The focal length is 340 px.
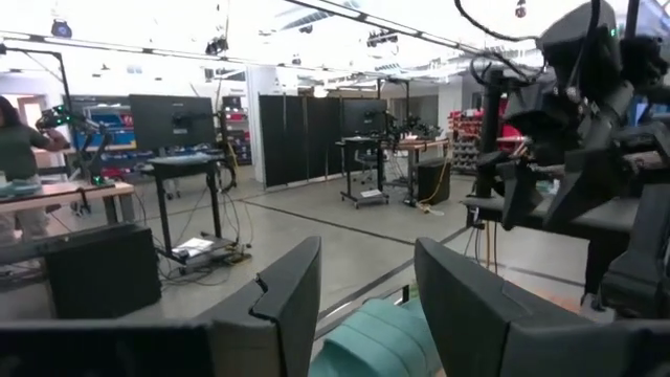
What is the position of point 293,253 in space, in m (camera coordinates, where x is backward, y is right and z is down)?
(-0.091, -0.012, 0.017)

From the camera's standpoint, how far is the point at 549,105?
0.326 metres

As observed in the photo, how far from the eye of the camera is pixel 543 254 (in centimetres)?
294.0

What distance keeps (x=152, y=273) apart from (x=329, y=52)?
4.170 meters

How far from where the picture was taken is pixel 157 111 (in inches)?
96.74

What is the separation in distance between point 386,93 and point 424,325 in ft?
18.167

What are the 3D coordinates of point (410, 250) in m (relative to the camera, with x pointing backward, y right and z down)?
(-3.258, 0.700, 0.568)

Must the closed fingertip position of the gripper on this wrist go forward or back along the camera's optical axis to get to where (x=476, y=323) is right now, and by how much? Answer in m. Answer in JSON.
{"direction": "back", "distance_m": 0.042}

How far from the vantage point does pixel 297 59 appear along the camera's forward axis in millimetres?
5307

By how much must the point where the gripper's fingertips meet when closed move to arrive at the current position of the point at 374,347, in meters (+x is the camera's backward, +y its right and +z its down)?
(-0.230, 0.026, 0.137)

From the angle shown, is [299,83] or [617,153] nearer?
[617,153]

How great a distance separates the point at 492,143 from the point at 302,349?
1061 millimetres

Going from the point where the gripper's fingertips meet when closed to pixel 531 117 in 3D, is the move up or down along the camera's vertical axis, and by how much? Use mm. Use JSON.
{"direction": "up", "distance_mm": 94}

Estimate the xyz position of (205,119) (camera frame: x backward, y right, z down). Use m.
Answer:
(-2.670, -1.044, -0.566)

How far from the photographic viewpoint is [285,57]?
17.258ft

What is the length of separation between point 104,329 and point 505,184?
43.2 centimetres

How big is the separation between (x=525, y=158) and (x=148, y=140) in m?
2.629

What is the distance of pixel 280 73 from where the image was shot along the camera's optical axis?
544.8 centimetres

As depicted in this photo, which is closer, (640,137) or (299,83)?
(640,137)

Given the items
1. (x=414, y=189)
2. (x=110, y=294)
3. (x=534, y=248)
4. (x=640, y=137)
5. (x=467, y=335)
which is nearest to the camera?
(x=467, y=335)

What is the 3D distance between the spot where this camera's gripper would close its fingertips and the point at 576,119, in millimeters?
319

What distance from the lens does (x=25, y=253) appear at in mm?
2356

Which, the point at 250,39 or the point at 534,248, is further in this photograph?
the point at 250,39

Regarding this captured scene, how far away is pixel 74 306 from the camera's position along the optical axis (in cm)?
228.7

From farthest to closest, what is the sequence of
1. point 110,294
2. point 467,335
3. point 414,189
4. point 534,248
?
1. point 414,189
2. point 534,248
3. point 110,294
4. point 467,335

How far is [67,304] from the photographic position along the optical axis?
2269mm

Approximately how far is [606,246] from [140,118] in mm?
2681
